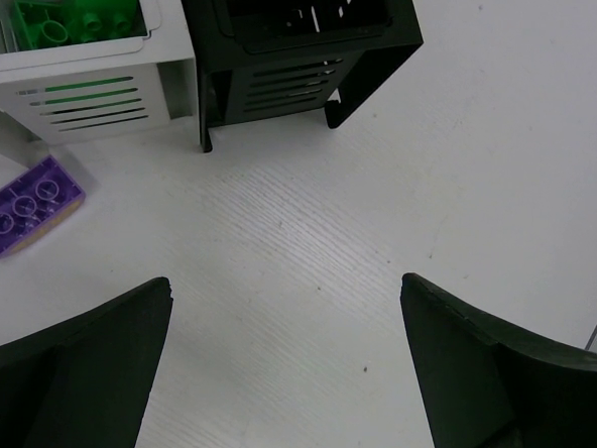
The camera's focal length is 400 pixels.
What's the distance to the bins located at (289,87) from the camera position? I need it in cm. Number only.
23.5
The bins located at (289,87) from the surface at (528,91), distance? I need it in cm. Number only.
26.0
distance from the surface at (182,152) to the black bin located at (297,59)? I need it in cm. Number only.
13.9
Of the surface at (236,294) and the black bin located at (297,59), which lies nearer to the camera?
black bin located at (297,59)
